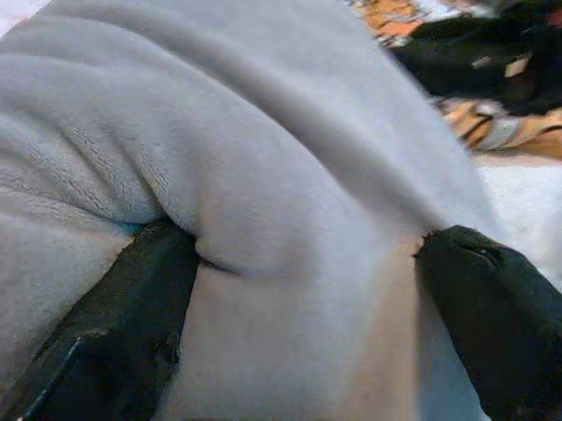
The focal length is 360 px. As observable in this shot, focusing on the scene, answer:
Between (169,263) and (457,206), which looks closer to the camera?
(169,263)

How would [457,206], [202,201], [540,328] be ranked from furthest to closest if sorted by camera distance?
[457,206] → [202,201] → [540,328]

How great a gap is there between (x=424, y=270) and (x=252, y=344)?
0.173 ft

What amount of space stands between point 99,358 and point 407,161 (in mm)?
93

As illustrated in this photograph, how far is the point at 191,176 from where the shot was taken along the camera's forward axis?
8.2 cm

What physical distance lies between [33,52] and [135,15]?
2.8cm

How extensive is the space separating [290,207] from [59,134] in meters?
0.054

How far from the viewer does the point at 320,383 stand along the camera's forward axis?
0.072 metres

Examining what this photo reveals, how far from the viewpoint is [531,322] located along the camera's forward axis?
62 millimetres

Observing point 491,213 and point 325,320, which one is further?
point 491,213

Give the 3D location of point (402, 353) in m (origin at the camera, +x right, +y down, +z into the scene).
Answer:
(0.028, 0.033, 0.084)

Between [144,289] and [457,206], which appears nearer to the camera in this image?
[144,289]

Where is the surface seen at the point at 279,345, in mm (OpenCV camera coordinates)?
(-1, 27, 74)

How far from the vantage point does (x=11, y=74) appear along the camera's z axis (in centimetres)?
8.4

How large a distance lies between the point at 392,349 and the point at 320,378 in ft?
0.068

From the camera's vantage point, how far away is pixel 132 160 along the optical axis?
8.0 cm

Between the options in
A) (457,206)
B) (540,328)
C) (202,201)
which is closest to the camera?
(540,328)

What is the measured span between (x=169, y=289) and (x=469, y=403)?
72mm

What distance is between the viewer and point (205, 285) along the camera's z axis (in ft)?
0.269

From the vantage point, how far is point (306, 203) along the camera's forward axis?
0.266 feet

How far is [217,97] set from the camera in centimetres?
8.9

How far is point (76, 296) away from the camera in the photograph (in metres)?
0.068

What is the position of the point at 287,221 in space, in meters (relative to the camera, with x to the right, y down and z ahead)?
(0.001, 0.002, 0.079)
